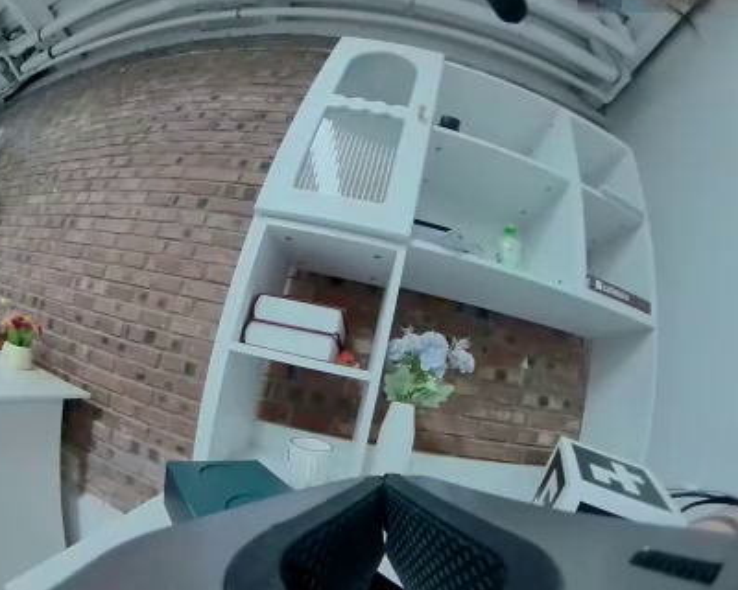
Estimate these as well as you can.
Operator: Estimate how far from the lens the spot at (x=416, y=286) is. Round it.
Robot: about 72 cm
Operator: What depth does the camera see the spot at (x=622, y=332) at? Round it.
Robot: about 62 cm
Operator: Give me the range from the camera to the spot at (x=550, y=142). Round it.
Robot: about 74 cm
